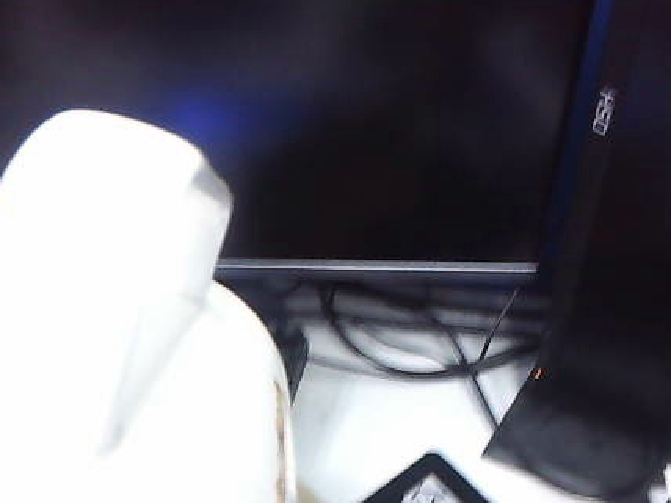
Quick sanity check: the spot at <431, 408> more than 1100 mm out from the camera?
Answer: no
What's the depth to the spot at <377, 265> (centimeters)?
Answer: around 57.0 cm
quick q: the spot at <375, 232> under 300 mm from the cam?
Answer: no
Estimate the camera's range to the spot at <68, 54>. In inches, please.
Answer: around 18.3 in
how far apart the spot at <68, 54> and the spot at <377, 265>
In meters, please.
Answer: around 0.267 m
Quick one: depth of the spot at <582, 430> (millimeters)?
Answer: around 608 mm
